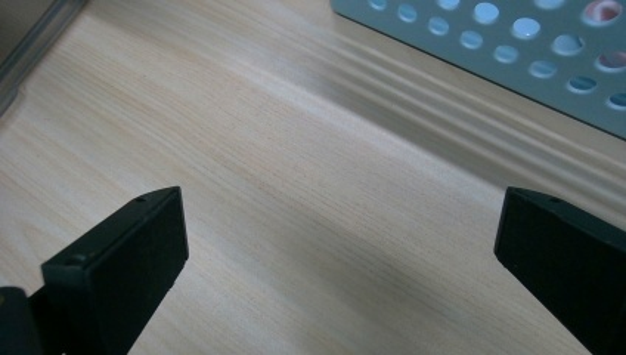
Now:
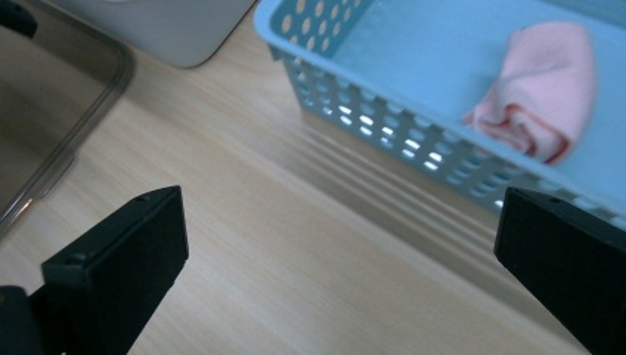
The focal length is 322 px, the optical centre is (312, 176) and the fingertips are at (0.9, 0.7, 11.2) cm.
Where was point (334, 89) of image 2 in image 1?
out of view
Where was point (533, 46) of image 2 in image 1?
out of view
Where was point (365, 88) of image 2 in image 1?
out of view
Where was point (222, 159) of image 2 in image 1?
[225, 85]
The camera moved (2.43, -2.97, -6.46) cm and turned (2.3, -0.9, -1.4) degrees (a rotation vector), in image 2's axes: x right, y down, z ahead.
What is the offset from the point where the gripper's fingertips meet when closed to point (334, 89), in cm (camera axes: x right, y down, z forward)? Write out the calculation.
Match in image 1: out of view, so can't triangulate
Estimated depth ≈ 17.7 cm
Right of the camera = (x − centre x) × depth / focal length = (334 − 312) × 17.7 / 322 = 1.2 cm
Down from the camera = (y − centre y) × depth / focal length = (89 − 176) × 17.7 / 322 = -4.8 cm
From the fingertips = (right, down, depth) − fingertips = (1.2, -4.8, 17.7) − (0.9, 0.7, 11.2) = (0.3, -5.5, 6.5) cm
Between the fingers? no
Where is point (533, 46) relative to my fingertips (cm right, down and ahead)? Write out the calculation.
Match in image 1: out of view, so can't triangulate
Estimated depth ≈ 18.3 cm
Right of the camera ≈ 12.7 cm
Down from the camera ≈ -7.5 cm
From the fingertips = (right, down, depth) − fingertips = (12.7, -7.5, 18.3) − (0.9, 0.7, 11.2) = (11.8, -8.2, 7.1) cm
Between the fingers? no
